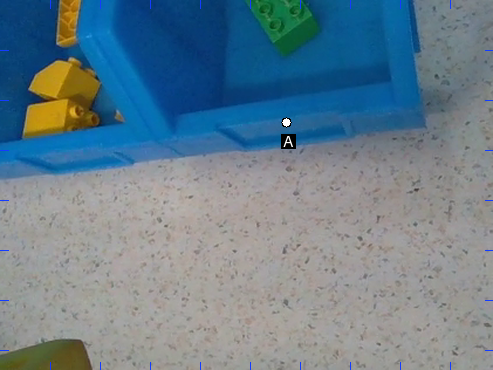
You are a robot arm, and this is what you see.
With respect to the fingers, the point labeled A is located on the left.
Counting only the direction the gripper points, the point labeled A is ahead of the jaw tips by 17.1 centimetres.
